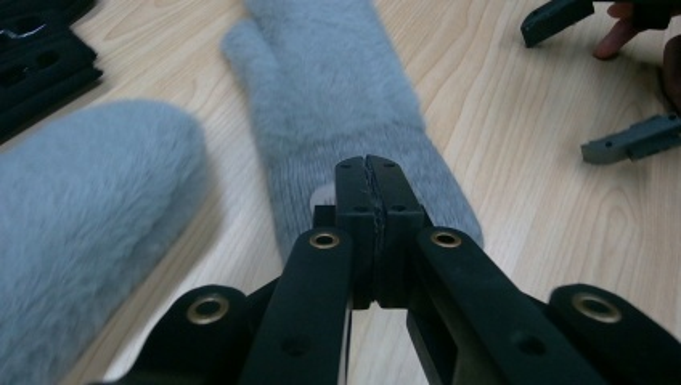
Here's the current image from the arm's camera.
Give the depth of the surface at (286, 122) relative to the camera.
The surface at (286, 122) sits about 17.8 centimetres away.
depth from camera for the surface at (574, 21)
Estimated at 22.7 centimetres.
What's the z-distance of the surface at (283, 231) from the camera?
Roughly 15.4 centimetres.
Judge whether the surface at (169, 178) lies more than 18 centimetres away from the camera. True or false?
false
